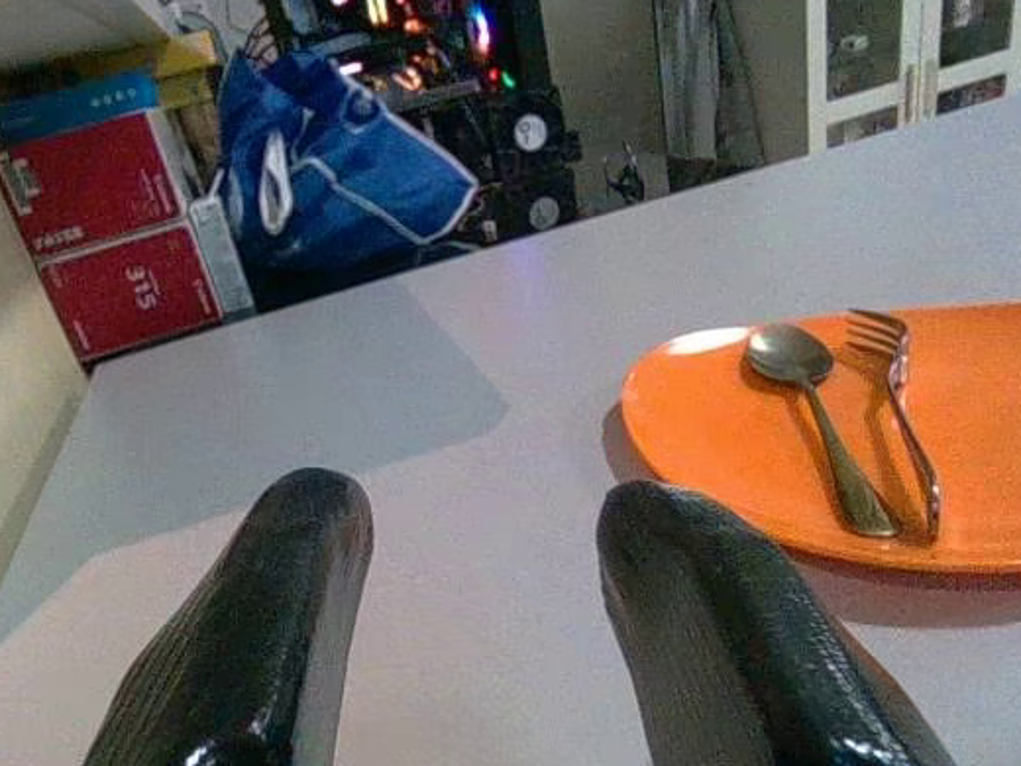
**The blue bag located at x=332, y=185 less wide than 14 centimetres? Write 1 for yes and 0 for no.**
0

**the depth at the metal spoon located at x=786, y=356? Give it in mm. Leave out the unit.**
413

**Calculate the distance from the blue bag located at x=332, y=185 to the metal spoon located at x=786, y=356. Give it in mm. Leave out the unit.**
581

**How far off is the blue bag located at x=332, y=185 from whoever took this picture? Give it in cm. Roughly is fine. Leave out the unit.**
86

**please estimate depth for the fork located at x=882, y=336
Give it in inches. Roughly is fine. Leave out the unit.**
16

